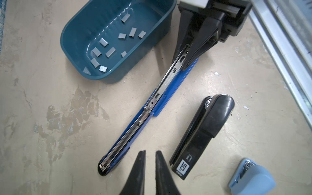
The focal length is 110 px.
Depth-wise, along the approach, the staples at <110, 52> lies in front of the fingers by 23 cm.
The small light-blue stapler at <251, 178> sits 18 cm from the gripper's fingertips.
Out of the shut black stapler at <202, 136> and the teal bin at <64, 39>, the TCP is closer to the shut black stapler.
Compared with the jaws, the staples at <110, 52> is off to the left.
